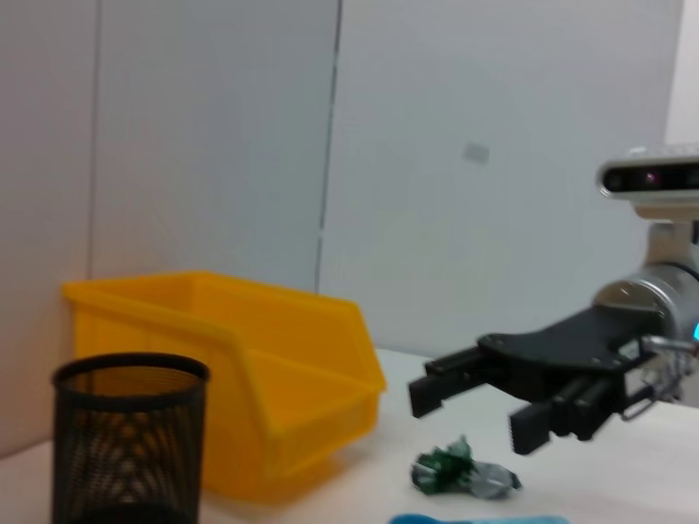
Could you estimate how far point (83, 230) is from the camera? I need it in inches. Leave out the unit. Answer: 20.8
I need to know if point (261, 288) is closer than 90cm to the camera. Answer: Yes.
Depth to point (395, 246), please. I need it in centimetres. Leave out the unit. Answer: 86.3
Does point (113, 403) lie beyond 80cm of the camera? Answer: No.
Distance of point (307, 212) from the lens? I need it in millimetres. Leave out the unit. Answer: 861
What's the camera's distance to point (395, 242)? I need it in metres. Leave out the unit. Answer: 0.862
